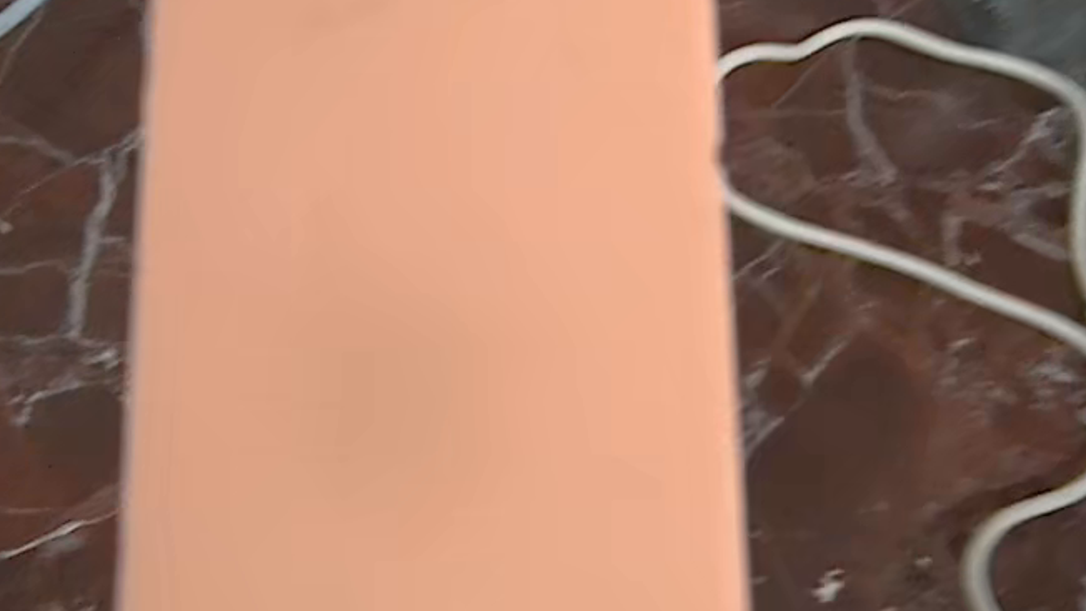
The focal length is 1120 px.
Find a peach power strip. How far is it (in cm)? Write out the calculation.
Location: (512, 57)
Edge pixels: (139, 278), (727, 278)
Span in pixels = 727 - 139 = 588 px
True span: about 3.0 cm
Distance = focal length * true span / span in pixels = 1120 * 3.0 / 588 = 5.7 cm
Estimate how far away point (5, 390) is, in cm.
44.2
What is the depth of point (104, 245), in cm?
47.7
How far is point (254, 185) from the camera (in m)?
0.058
